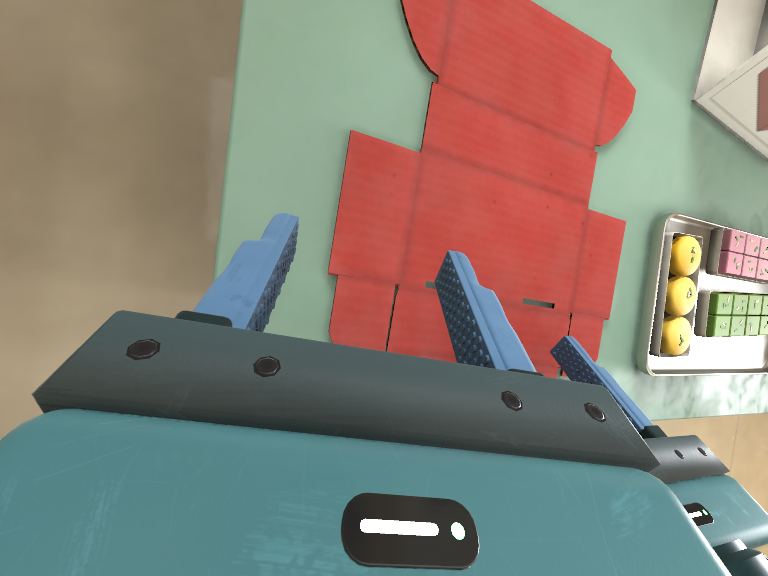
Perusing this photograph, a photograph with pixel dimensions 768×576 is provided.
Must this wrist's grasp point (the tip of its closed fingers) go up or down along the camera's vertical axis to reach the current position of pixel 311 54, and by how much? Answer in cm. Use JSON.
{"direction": "up", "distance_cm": 13.1}

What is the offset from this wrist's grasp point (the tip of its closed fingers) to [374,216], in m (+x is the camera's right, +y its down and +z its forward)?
(-0.001, -0.032, 0.066)

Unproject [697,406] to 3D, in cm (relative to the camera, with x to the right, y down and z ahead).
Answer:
(37.6, 14.2, 37.4)

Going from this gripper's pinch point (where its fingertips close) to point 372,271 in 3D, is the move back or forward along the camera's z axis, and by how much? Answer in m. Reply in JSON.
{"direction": "forward", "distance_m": 0.069}

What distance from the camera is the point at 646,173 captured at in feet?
1.032

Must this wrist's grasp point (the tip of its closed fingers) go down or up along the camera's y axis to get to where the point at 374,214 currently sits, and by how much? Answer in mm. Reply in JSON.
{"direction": "up", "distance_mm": 33}

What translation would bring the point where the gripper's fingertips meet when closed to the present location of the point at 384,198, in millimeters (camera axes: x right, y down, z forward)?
(6, -45, 68)

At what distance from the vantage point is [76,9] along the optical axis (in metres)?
0.759

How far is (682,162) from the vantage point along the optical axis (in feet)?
1.091

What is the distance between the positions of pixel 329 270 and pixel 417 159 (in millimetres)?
103

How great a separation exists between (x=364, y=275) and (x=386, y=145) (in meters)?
0.092

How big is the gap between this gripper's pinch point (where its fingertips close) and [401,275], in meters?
0.079

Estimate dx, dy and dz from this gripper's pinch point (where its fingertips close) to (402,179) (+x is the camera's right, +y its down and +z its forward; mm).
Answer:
(19, -60, 71)

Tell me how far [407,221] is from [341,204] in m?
0.049

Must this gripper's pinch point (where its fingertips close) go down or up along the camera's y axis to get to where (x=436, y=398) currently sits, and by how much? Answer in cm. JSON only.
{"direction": "down", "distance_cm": 4.0}

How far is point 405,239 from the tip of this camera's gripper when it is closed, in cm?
8.1

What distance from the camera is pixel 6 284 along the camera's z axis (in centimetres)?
75.0

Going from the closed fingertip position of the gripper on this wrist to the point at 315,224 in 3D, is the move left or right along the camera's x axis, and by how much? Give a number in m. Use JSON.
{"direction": "left", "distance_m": 0.040}

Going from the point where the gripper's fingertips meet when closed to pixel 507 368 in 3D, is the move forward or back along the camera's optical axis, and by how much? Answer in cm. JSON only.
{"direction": "back", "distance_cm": 5.9}

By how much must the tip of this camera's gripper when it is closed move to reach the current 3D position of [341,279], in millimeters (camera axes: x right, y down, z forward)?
(-23, 12, 61)
